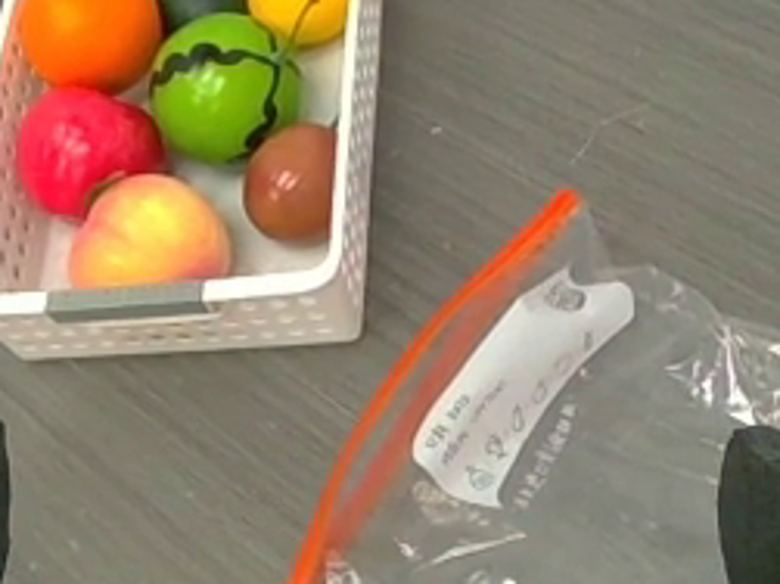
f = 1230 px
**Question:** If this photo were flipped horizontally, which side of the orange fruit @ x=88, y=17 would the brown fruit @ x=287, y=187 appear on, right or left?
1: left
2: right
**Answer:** 1

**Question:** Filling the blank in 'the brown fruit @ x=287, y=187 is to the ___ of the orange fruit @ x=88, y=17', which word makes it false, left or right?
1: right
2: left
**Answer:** 2

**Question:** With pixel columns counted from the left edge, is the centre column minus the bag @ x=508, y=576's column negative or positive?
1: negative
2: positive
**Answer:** 1

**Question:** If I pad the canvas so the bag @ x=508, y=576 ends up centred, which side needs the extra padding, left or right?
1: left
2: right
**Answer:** 2

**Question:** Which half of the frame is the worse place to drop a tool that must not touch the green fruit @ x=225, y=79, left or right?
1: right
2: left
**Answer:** 2

